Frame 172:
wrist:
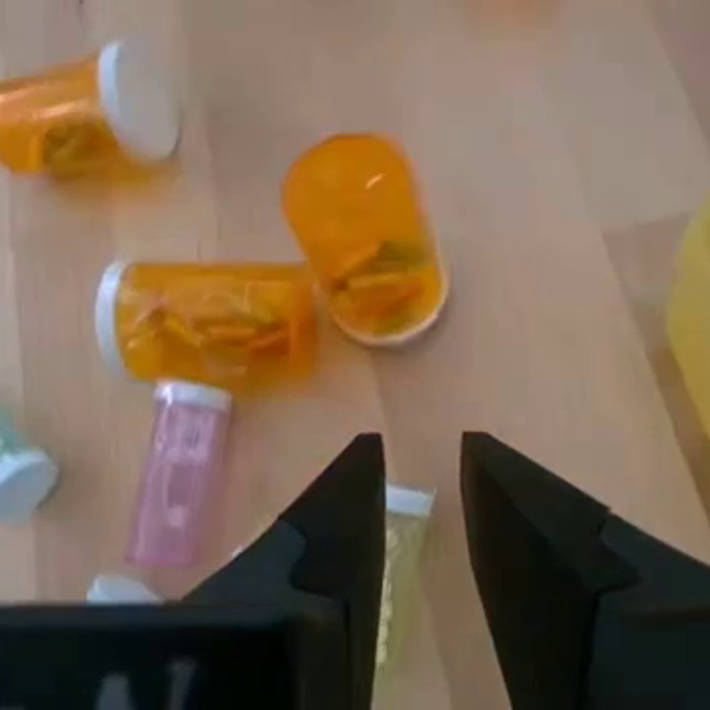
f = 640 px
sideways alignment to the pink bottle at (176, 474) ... left by 77 mm
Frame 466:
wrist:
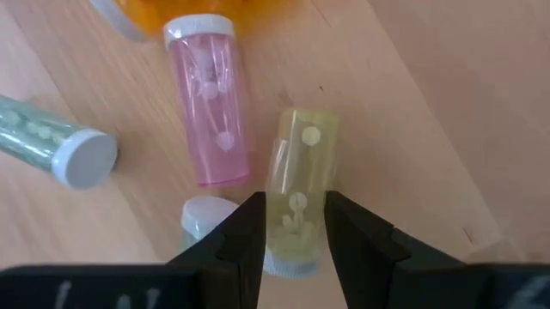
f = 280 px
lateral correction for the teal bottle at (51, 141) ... left by 100 mm
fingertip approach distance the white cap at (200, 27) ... 11 mm
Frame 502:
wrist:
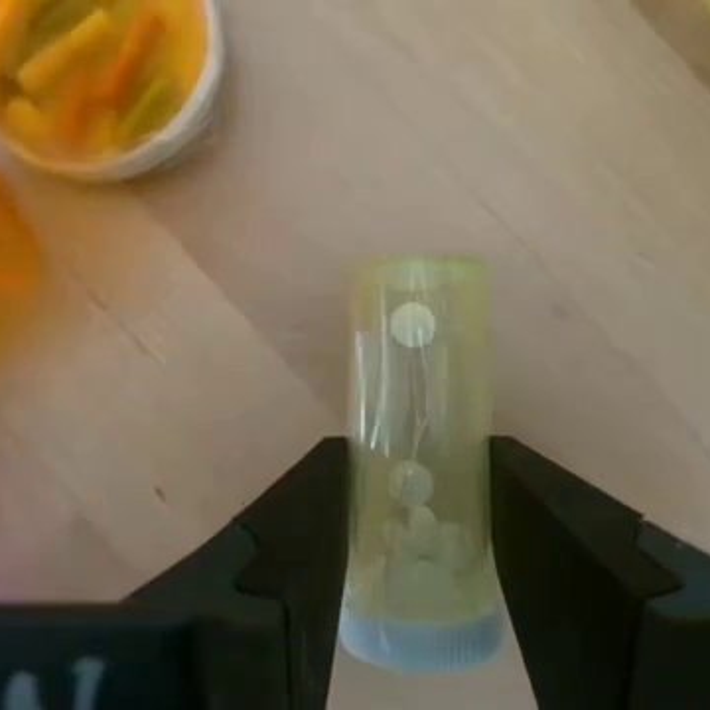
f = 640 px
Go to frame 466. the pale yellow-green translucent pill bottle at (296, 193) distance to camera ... 107 mm
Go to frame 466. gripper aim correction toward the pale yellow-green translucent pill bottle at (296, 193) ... left by 2 mm and up by 4 mm
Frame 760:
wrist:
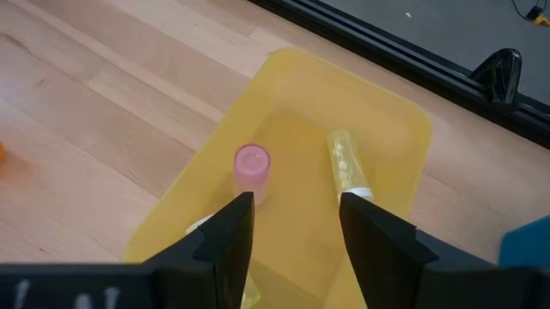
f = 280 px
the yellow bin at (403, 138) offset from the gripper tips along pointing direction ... 149 mm
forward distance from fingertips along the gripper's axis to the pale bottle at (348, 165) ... 117 mm
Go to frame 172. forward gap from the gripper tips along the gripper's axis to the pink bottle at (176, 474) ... 96 mm
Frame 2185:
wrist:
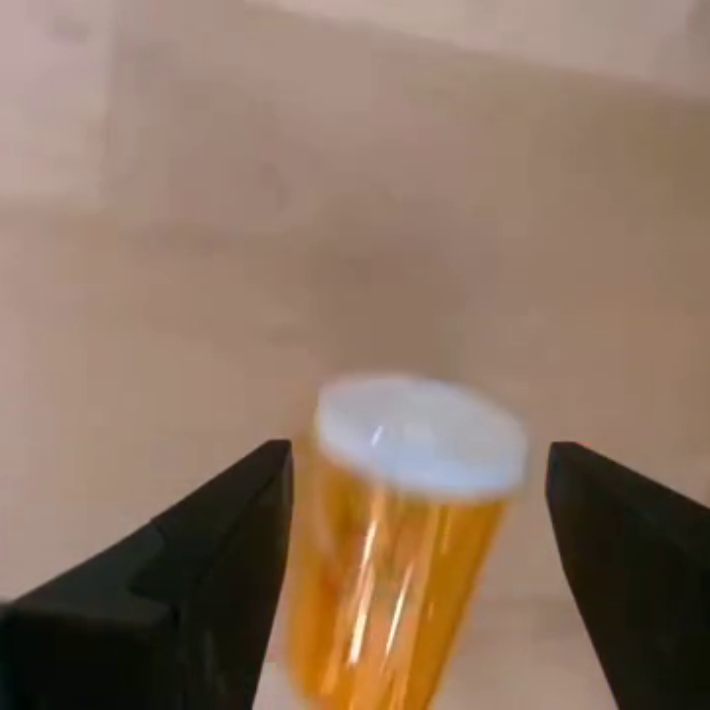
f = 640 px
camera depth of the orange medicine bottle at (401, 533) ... 124 mm
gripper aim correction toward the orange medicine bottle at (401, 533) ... left by 4 mm and down by 20 mm
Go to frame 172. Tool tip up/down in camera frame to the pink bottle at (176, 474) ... down
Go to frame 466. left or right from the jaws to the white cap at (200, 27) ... left
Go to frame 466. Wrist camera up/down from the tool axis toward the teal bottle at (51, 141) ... up
